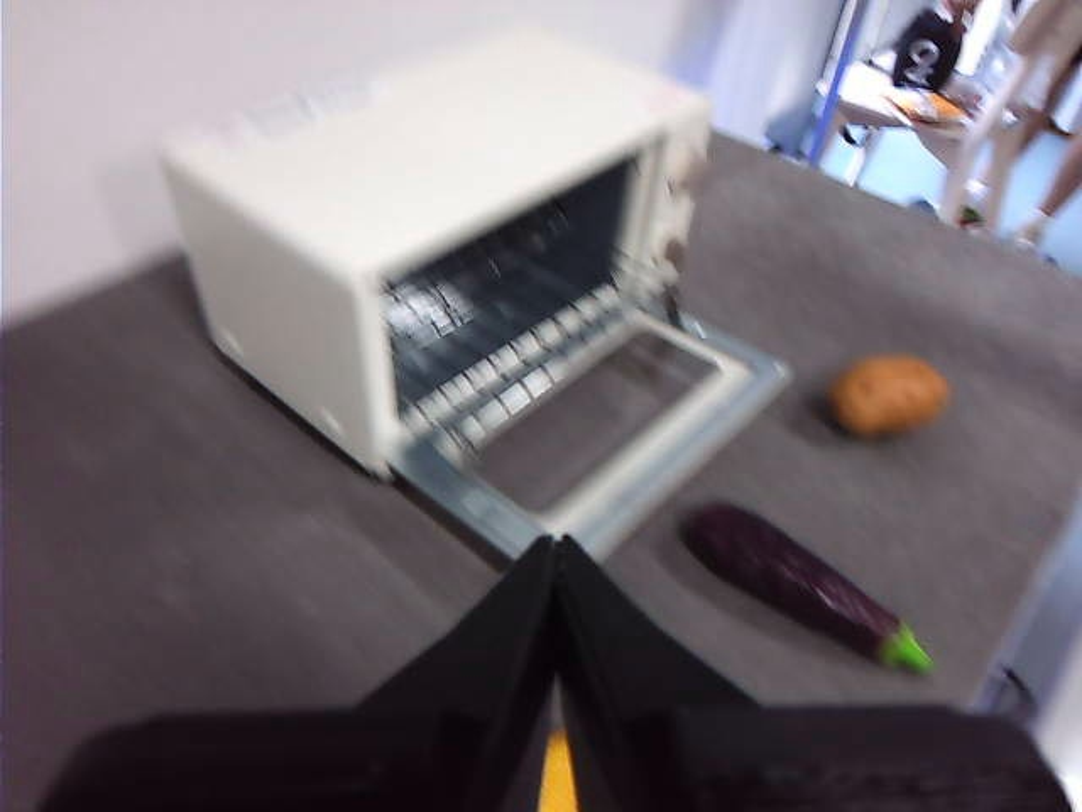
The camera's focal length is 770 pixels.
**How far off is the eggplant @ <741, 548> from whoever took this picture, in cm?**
~51.6 centimeters

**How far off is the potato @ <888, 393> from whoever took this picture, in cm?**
~60.4 centimeters

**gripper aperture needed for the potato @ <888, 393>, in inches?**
~2.4 inches

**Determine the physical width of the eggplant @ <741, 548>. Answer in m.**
~0.041 meters

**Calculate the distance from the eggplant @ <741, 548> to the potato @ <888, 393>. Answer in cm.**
~19.4 centimeters

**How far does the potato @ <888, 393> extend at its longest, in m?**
~0.091 meters

